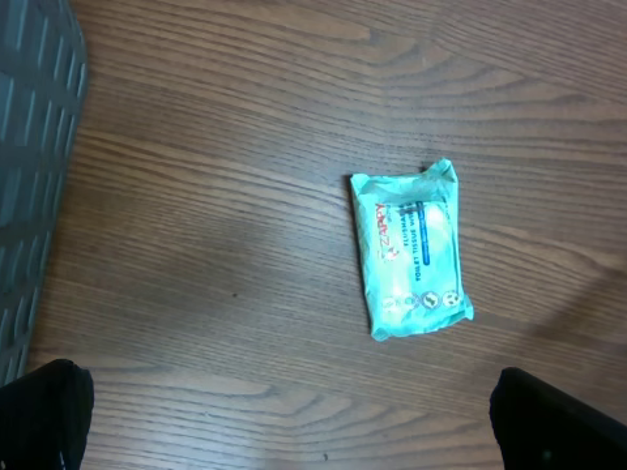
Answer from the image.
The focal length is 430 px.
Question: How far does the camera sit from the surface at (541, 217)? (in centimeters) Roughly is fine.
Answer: 36 centimetres

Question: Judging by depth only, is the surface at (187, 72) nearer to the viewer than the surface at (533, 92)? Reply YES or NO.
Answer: YES

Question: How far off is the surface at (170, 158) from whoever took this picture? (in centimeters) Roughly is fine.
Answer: 30 centimetres

